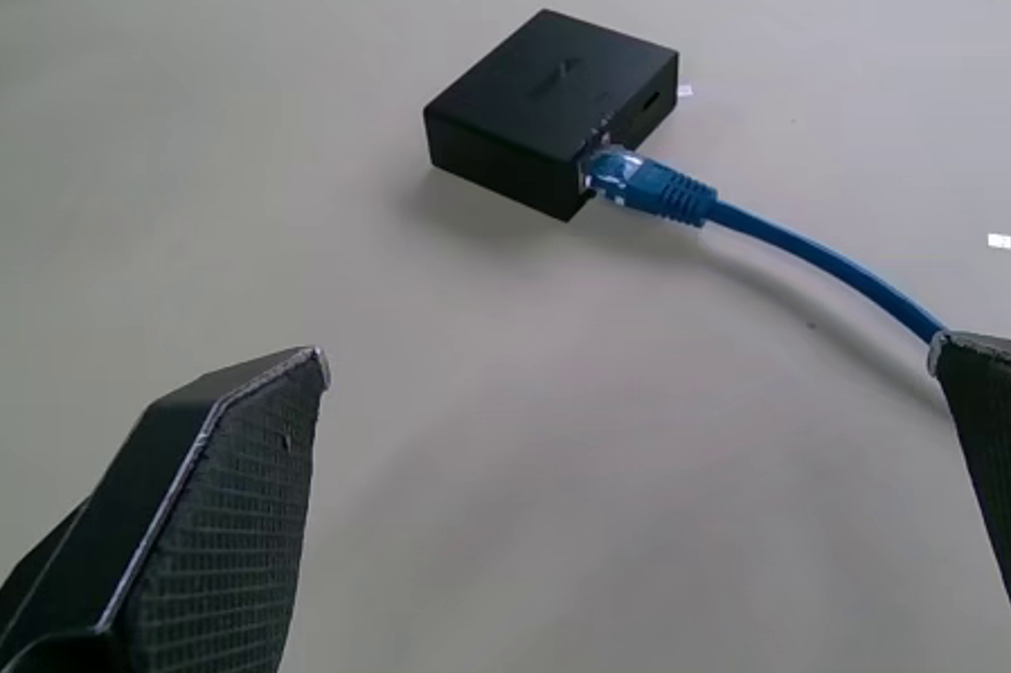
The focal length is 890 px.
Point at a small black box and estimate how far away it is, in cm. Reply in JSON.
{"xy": [566, 86], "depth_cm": 23.0}
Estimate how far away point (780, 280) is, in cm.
20.8
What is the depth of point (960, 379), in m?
0.10
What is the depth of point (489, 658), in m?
0.15
